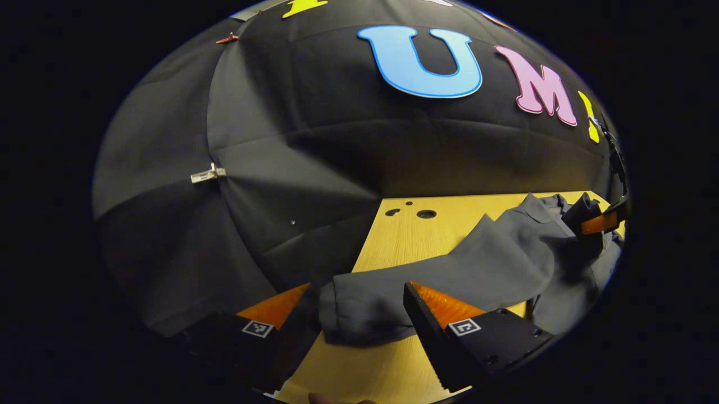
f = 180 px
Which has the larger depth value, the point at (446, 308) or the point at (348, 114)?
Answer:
The point at (348, 114).
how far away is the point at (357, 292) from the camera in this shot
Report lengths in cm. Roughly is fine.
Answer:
Around 22 centimeters.
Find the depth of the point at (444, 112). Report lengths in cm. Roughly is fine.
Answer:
Around 37 centimeters.
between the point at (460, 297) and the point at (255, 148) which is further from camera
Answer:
The point at (255, 148).
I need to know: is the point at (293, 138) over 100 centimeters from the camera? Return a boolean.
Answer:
False
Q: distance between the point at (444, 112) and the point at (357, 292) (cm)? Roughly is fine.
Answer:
Around 49 centimeters.
